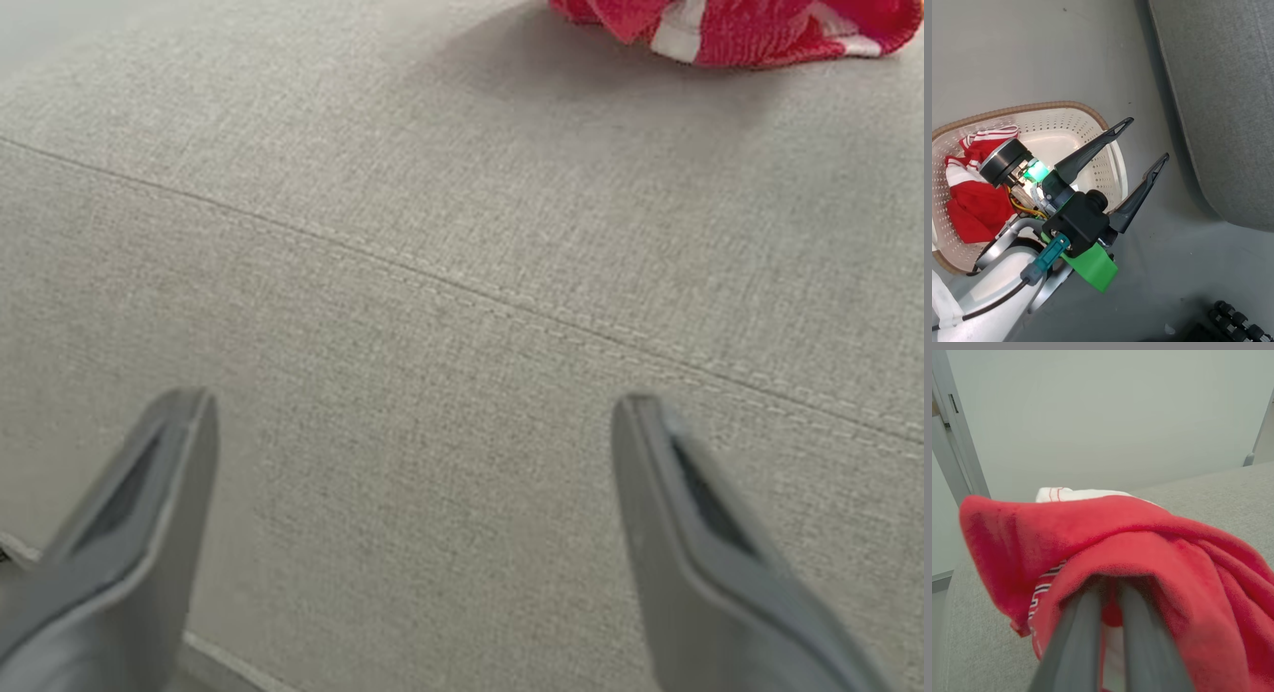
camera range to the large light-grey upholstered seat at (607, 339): 32.0 cm
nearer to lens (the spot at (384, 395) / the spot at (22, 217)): the spot at (384, 395)
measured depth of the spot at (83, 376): 39.9 cm
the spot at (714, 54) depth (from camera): 40.3 cm
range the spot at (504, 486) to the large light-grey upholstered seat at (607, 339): 5.8 cm
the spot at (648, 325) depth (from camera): 32.0 cm
